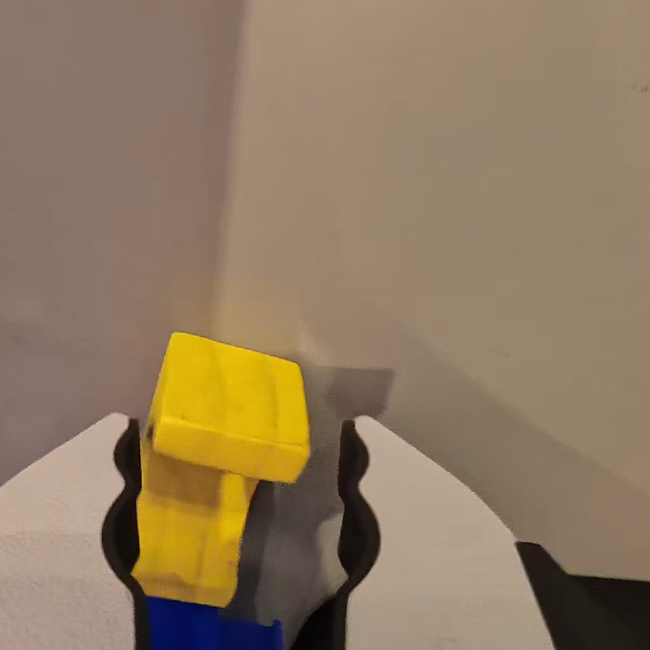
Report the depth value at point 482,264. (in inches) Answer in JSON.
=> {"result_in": 5.4}
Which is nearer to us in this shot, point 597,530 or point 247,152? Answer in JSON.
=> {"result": "point 247,152"}
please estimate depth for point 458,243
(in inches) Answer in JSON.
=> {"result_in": 5.3}
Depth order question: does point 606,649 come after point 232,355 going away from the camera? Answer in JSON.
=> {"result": false}
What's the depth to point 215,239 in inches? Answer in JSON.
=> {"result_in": 5.0}
